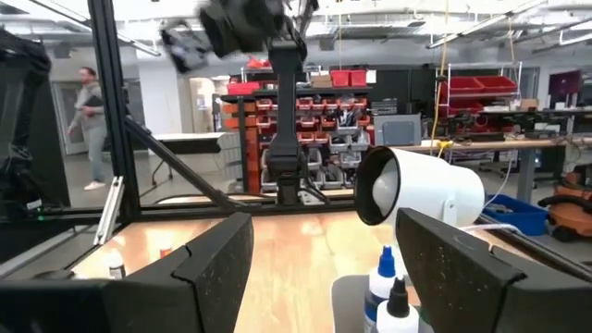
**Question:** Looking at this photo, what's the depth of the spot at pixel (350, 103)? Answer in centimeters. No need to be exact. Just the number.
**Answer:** 223

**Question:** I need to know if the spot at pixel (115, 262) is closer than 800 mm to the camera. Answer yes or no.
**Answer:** Yes.

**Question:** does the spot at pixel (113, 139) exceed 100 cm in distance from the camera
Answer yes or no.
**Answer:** No.

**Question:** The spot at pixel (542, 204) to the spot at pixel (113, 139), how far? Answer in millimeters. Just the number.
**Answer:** 3020

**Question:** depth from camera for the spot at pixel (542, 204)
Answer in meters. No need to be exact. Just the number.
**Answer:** 2.43

